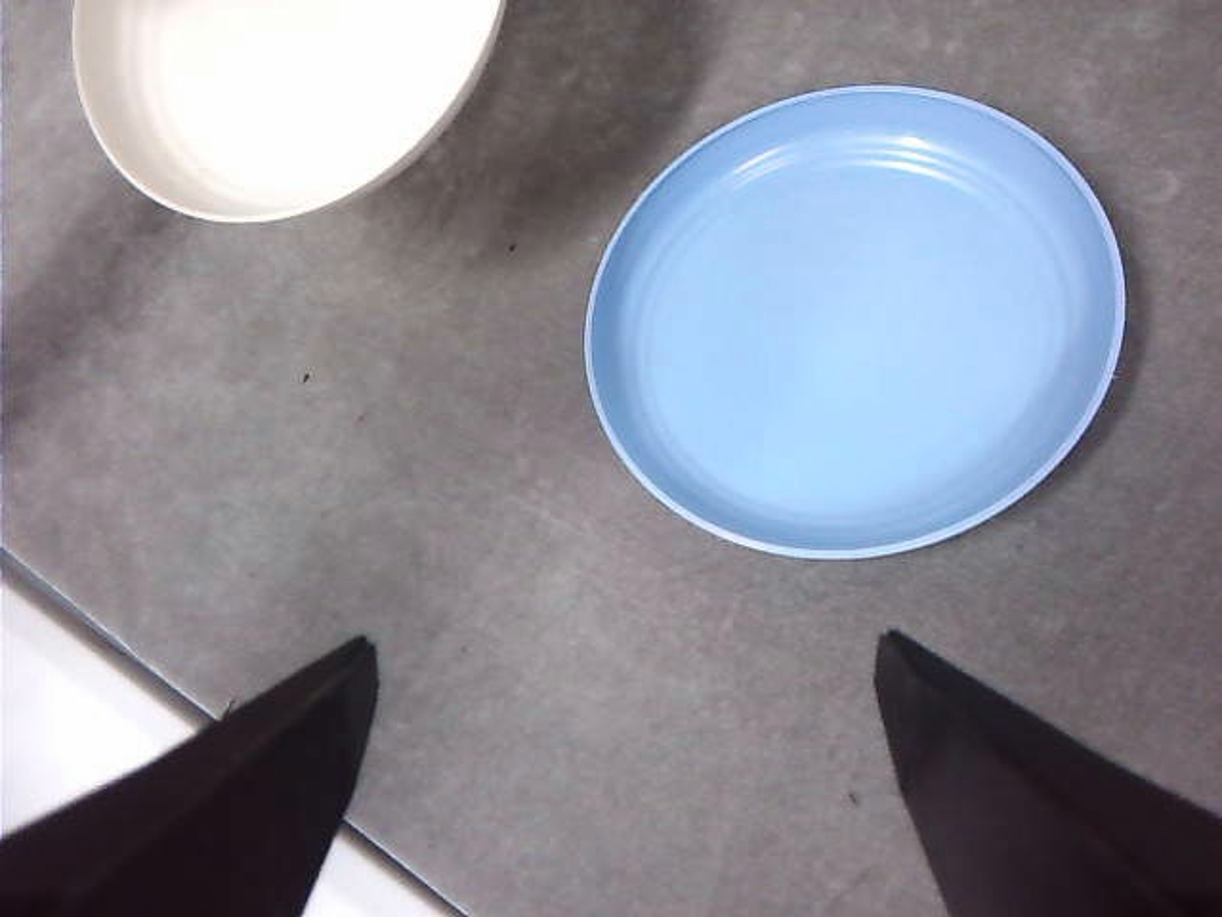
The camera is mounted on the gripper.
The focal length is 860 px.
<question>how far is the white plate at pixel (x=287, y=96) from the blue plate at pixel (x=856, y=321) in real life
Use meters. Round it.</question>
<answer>0.27</answer>
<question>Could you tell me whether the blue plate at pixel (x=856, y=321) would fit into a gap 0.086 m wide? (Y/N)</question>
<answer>N</answer>
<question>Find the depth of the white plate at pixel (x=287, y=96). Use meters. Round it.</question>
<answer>0.38</answer>
